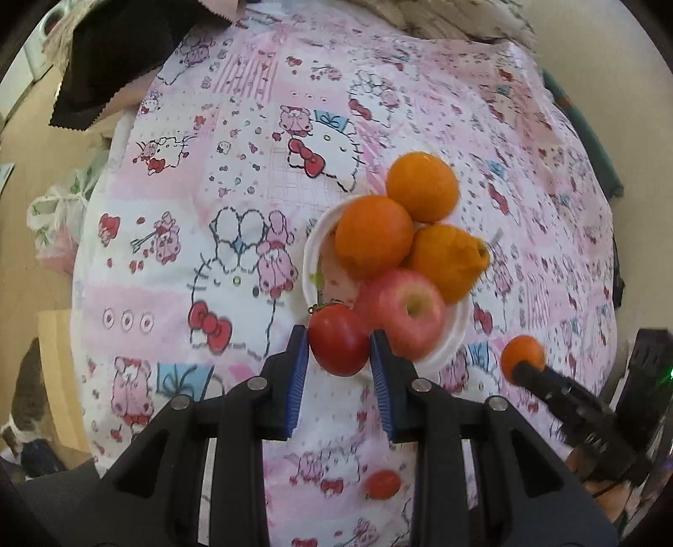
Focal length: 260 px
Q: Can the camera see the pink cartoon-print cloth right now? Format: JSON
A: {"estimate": true}
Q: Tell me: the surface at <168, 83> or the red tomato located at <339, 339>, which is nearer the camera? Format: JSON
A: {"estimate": "red tomato located at <339, 339>"}
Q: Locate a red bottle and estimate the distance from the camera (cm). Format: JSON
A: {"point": null, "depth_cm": null}
